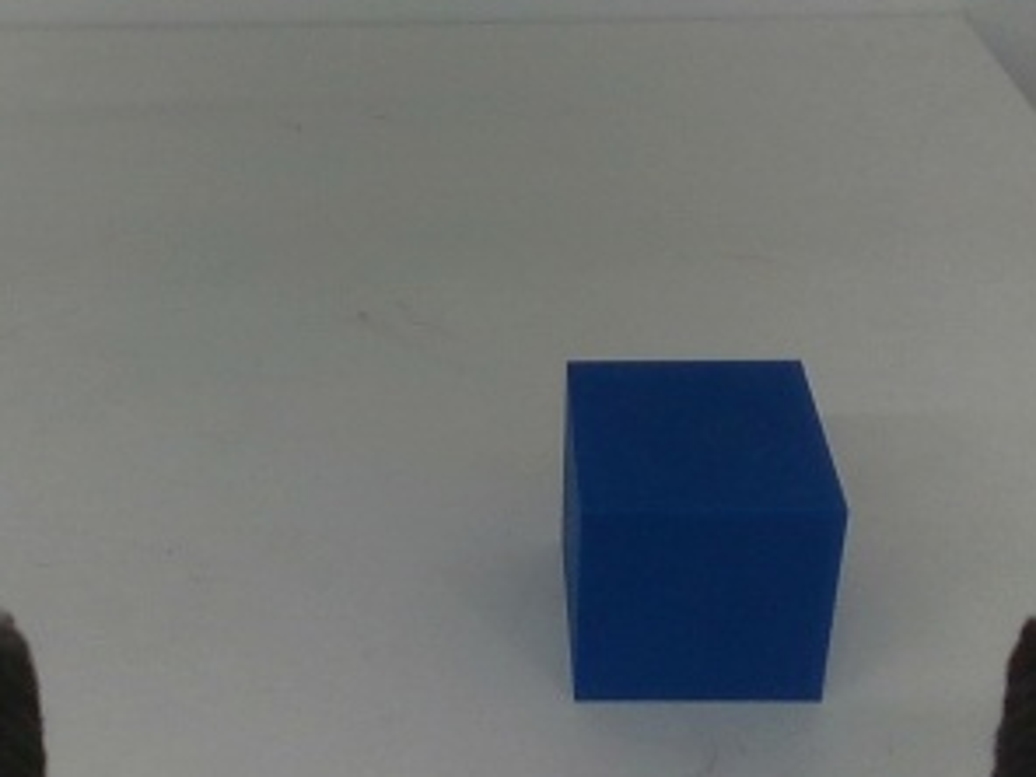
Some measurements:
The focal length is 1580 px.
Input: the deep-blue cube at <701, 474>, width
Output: About 0.052 meters
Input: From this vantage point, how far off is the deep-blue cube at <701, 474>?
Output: About 0.303 meters
